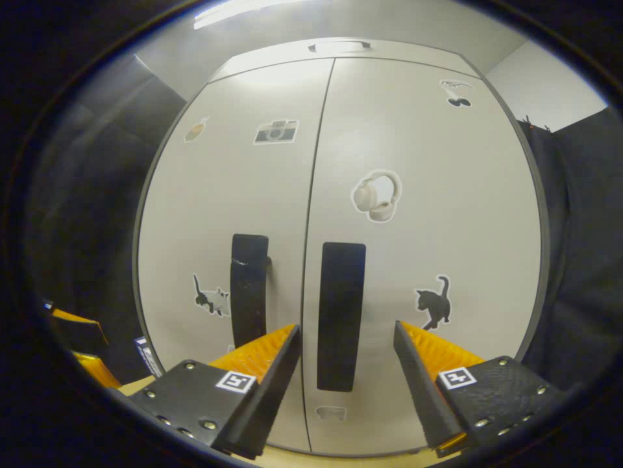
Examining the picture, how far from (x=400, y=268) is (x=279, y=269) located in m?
0.106

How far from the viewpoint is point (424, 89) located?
0.584 feet

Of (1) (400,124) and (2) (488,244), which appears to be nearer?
(2) (488,244)

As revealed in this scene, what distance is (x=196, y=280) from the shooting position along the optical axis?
7.88 inches

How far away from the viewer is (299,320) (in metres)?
0.174

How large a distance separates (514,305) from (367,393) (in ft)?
0.607

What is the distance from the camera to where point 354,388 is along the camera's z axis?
0.152m

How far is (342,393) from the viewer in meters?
0.154

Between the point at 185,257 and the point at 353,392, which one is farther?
the point at 185,257

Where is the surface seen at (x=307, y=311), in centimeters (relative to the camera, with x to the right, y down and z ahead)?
(-0.5, 7.7, 17.3)

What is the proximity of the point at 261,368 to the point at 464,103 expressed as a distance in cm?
35.6

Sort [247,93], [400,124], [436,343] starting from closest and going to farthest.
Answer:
[436,343] < [400,124] < [247,93]

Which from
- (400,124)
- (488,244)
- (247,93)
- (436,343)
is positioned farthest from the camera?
(247,93)

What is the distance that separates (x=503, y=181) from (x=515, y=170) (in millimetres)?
33

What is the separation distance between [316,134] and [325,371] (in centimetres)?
25.1

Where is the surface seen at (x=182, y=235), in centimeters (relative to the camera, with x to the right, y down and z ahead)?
(-15.2, 0.1, 21.0)

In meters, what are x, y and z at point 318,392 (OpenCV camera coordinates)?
(-0.001, 0.188, 0.160)

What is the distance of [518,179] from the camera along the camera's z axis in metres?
0.136

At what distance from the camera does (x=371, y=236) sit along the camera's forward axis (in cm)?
16.8

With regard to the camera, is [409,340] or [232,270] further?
[232,270]

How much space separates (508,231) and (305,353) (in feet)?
0.794

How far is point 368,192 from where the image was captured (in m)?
0.174

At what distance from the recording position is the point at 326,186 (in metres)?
0.183
